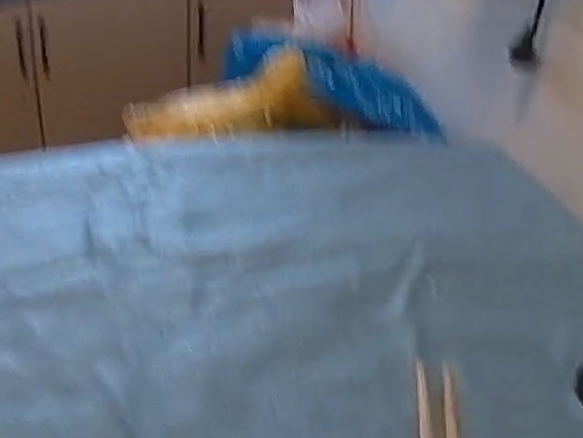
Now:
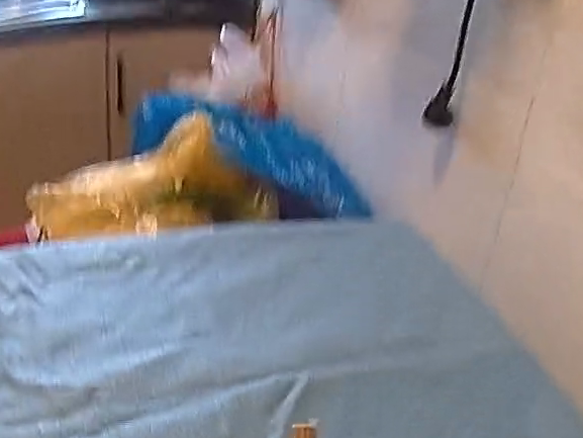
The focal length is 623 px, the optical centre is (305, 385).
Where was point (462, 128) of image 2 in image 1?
[545, 66]
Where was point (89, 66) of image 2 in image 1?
[170, 11]
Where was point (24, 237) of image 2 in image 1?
hidden
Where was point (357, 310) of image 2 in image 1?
[461, 208]
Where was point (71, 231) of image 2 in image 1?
hidden
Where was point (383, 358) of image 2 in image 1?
[489, 247]
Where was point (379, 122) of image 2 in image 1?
[462, 62]
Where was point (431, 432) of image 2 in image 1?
[537, 306]
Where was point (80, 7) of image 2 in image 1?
out of view
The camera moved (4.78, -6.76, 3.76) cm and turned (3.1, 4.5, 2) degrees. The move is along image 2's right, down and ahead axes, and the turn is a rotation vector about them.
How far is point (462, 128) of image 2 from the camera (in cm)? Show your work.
In image 1: (545, 66)
Lens distortion: too large to triangulate
Estimated depth ≈ 65.4 cm
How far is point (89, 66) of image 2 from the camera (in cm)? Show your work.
In image 1: (170, 11)
Lens distortion: too large to triangulate
Estimated depth ≈ 118.6 cm
